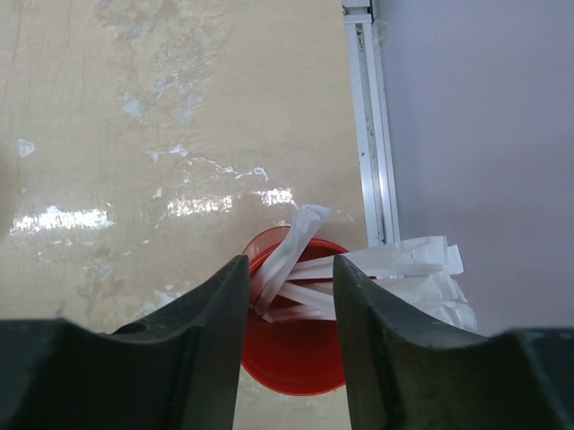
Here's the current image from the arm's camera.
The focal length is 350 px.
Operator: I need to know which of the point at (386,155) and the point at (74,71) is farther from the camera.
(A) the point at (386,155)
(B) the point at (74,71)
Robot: (A) the point at (386,155)
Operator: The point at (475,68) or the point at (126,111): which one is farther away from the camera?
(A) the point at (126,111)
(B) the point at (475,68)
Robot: (A) the point at (126,111)
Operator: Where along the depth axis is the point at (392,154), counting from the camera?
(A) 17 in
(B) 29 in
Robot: (A) 17 in
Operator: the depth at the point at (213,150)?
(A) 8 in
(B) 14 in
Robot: (B) 14 in
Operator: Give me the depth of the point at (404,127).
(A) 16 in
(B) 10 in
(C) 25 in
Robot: (A) 16 in
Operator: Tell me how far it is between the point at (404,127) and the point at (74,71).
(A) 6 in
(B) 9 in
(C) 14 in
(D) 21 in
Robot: (C) 14 in
